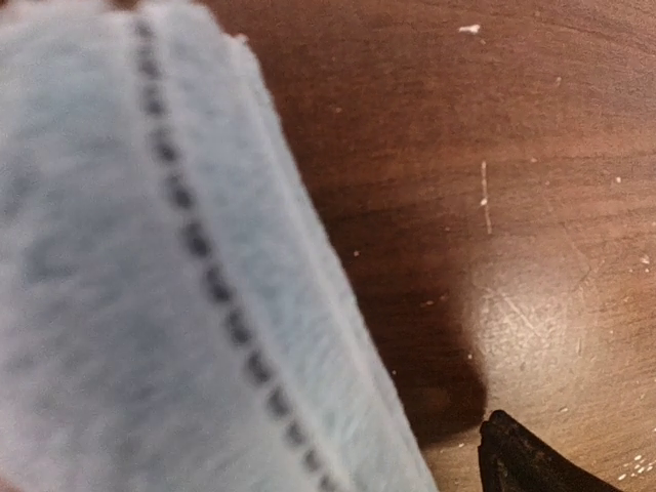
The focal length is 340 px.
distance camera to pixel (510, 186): 79 mm.
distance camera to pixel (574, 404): 95 mm.
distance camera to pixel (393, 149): 79 mm.
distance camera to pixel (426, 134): 78 mm.
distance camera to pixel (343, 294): 89 mm.
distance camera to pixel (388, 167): 80 mm.
